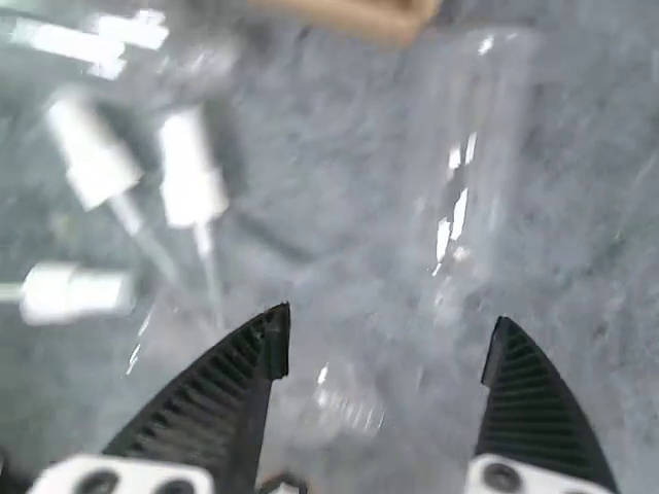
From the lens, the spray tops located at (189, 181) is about 189 millimeters away.
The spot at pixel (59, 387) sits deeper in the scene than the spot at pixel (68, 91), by 37 millimeters.
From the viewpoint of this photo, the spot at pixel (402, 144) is 202 millimeters away.
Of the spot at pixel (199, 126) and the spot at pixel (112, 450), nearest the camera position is the spot at pixel (112, 450).
